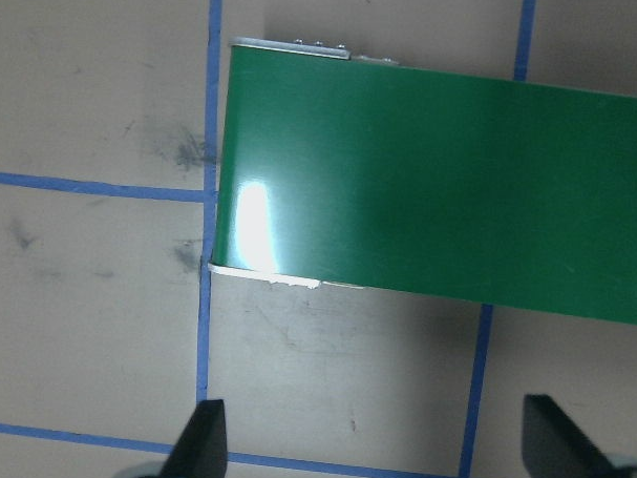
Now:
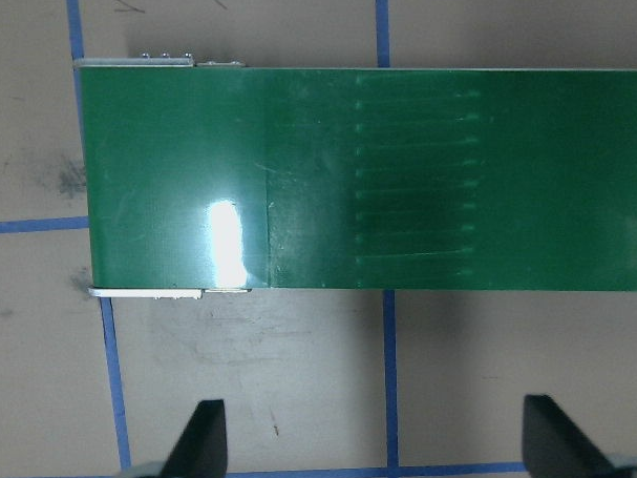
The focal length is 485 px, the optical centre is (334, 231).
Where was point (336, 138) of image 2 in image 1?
[479, 148]
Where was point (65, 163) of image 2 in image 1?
[186, 135]
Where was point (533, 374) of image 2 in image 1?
[619, 406]
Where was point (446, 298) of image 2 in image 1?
[544, 319]
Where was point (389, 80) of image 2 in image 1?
[543, 97]
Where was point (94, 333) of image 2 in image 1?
[189, 306]
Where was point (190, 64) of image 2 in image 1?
[345, 56]
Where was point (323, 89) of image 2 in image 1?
[474, 98]
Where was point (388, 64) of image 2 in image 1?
[525, 78]
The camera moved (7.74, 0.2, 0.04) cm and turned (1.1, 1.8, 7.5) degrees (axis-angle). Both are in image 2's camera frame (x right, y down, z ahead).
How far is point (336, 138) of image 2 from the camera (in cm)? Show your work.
Same point in image 1: (479, 148)
Lens distortion: small
With the camera's turn undone = (479, 148) rotated by (-1.1, -1.8, -7.5) degrees = (451, 141)
Shift in x = 451 - 336 = 115 px
Pixels from centre = 451 - 334 = 117 px
Depth = (focal length × move right - pixels from centre × move ahead) / shift = (485 × 7.74 - 117 × 0.04) / 115 = (3753.9 - 4.68) / 115 = 3749.22 / 115 = 32.6 cm
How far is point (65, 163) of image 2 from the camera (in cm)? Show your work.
Same point in image 1: (186, 135)
Lens distortion: small
With the camera's turn undone = (186, 135) rotated by (-1.1, -1.8, -7.5) degrees = (159, 165)
Shift in x = 159 - 65 = 94 px
Pixels from centre = 159 - 334 = -175 px
Depth = (focal length × move right - pixels from centre × move ahead) / shift = (485 × 7.74 - (-175) × 0.04) / 94 = (3753.9 - (-7)) / 94 = 3760.9 / 94 = 40.0 cm
